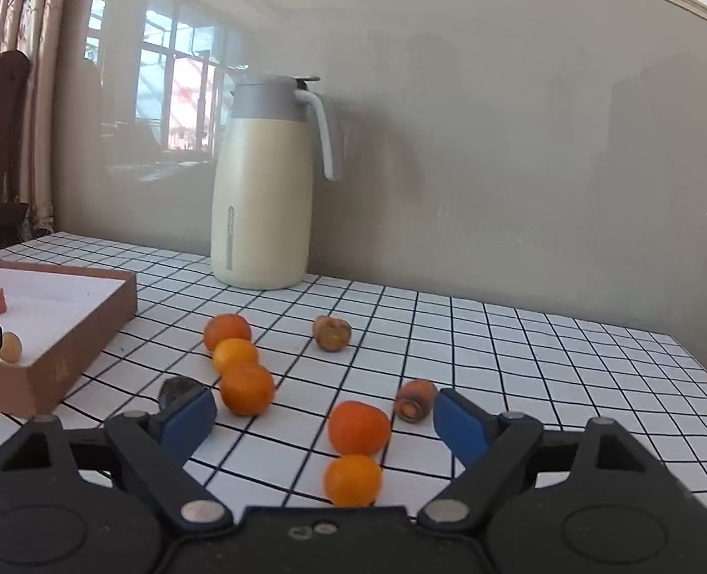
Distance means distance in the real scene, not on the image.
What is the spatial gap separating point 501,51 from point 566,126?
0.140 m

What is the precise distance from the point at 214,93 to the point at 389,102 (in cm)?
28.3

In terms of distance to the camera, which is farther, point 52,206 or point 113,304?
point 52,206

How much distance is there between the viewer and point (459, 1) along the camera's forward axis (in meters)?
0.480

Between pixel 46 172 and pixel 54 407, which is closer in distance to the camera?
pixel 54 407

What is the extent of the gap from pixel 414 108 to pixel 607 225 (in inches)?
12.99

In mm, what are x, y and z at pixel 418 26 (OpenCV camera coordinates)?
(98, -372, 506)

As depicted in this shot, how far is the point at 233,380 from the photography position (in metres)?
0.272

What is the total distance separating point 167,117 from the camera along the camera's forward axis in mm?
620

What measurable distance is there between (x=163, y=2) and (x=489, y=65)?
56.8 centimetres

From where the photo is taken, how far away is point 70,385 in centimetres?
26.2

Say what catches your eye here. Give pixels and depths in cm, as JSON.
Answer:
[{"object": "jug", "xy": [264, 196], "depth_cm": 48.1}]

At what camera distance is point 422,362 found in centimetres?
39.0

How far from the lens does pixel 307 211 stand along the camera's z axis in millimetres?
525

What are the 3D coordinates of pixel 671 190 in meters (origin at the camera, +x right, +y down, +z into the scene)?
(0.489, -0.149, 0.483)

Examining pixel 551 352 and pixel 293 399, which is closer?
pixel 293 399

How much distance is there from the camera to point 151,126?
0.630 m

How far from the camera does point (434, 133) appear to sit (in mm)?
547
